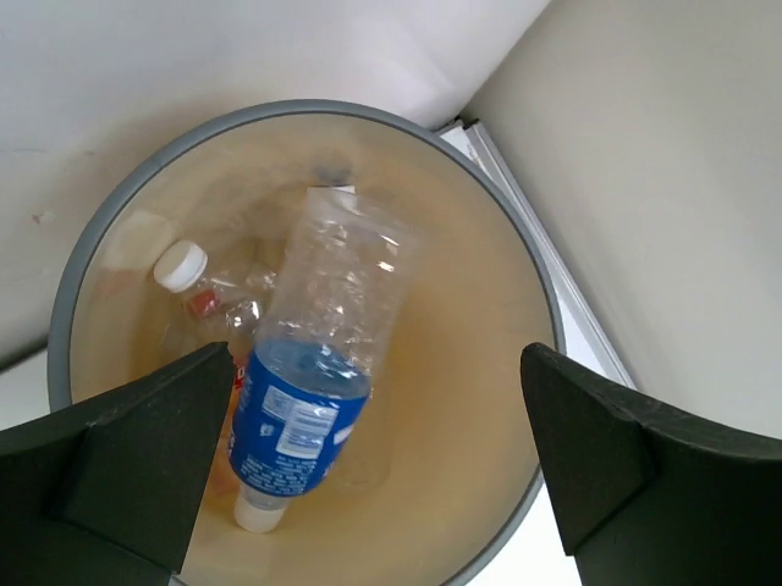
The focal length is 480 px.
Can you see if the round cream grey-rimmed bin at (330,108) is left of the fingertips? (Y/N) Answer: Y.
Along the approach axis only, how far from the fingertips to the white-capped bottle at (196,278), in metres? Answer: 0.117
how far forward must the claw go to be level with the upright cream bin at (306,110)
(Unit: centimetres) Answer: 12.7
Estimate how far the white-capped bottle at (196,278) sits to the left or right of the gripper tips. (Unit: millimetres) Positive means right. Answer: -118
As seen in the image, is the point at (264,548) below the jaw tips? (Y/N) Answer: Y.
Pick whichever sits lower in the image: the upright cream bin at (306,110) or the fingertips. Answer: The fingertips.
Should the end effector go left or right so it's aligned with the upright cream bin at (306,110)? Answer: left
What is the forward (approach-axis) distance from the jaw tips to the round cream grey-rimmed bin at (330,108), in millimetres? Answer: 133
